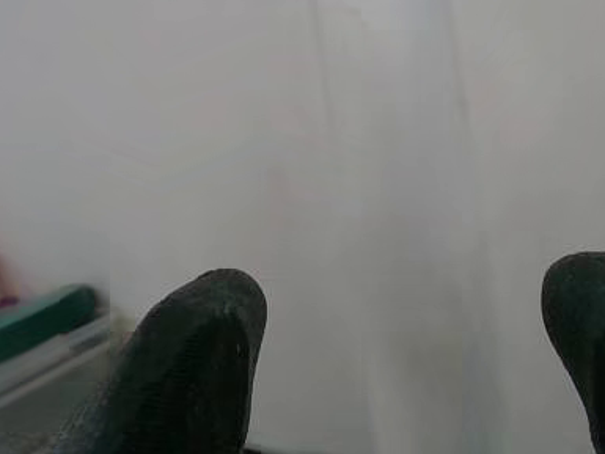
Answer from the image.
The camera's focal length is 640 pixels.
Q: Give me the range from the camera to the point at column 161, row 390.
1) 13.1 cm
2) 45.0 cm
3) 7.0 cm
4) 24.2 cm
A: 3
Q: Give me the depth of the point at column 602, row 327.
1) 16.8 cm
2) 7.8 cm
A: 2
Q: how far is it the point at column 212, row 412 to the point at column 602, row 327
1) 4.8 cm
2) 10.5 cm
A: 1
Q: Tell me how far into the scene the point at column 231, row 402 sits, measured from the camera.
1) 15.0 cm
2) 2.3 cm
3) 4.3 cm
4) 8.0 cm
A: 4
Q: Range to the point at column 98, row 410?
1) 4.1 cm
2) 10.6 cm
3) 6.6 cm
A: 3
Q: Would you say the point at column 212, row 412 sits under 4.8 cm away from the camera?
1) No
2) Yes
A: 1
